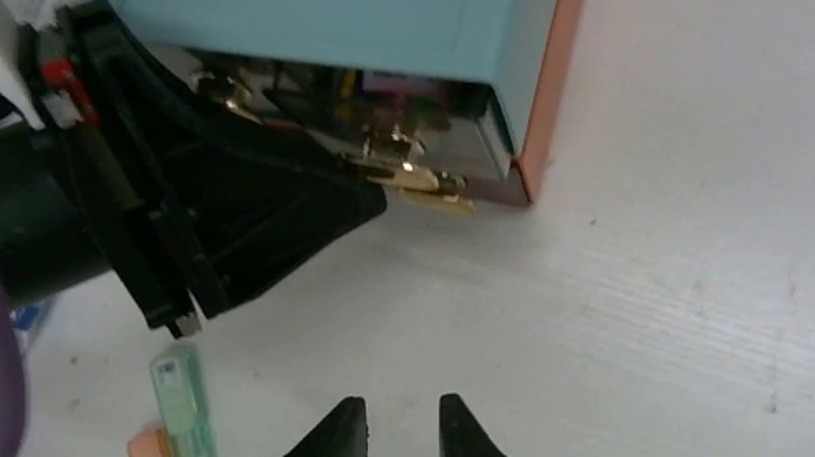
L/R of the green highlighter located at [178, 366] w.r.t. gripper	Left.
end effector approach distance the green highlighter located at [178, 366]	143 mm.
